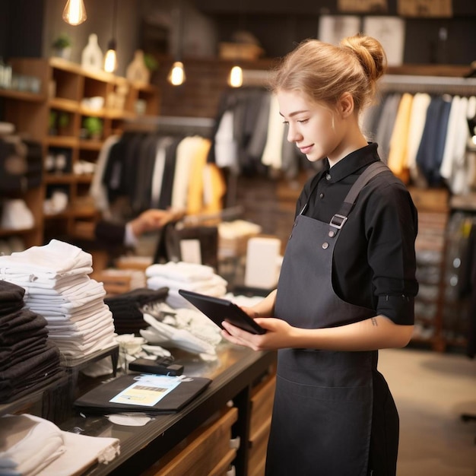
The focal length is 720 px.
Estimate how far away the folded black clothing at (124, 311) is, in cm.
249.2
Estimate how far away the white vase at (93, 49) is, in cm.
755.5
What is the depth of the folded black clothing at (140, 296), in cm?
254.7
